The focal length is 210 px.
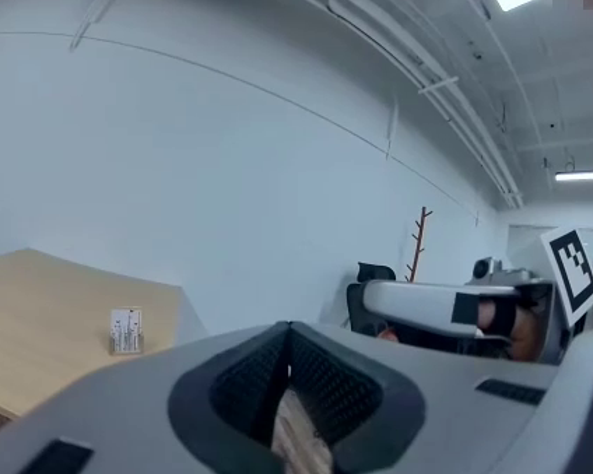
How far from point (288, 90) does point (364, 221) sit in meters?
1.155

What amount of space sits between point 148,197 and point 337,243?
1.295m

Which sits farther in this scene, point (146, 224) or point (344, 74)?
point (344, 74)

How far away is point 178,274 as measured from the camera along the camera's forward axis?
1121 mm

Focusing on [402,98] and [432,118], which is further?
[432,118]

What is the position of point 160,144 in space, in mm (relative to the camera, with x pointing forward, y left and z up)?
(977, 760, 507)

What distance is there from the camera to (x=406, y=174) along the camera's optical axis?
1873 millimetres

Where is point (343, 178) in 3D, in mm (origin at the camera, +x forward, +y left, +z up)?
(1543, -358, 442)

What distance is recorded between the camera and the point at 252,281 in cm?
132.6

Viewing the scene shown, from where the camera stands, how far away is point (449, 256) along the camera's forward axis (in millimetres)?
2441

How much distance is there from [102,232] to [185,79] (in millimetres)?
1018

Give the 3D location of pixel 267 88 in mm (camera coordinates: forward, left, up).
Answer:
(1197, 183, 983)

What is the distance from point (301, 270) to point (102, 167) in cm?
138.6

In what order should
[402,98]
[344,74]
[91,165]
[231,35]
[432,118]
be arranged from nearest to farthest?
[91,165]
[231,35]
[344,74]
[402,98]
[432,118]

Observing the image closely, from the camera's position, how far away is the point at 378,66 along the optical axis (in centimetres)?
159.6

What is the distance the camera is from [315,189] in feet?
4.744

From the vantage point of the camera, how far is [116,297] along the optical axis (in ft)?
2.449

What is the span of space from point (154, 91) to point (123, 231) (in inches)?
32.55

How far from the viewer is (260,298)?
136.7cm

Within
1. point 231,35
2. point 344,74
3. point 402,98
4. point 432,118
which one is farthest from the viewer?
point 432,118

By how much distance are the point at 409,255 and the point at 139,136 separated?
7.886 feet

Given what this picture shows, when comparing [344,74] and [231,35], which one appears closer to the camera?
[231,35]

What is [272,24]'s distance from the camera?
1.124m
